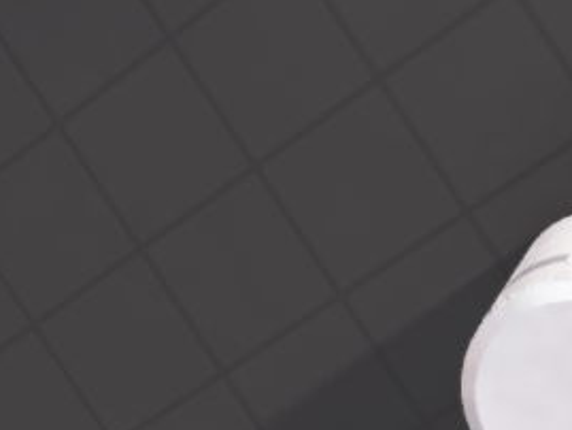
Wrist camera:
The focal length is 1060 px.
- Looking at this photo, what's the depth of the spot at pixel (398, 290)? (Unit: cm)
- About 38.3 centimetres.
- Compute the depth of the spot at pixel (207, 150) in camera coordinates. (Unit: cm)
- About 40.0 centimetres from the camera.
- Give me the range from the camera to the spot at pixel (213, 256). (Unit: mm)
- 404 millimetres from the camera.
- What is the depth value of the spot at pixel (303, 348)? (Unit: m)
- Roughly 0.398 metres.
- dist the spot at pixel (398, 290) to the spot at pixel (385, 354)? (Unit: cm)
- Just about 2.5 centimetres.
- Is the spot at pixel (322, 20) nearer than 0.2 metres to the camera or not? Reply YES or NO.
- NO
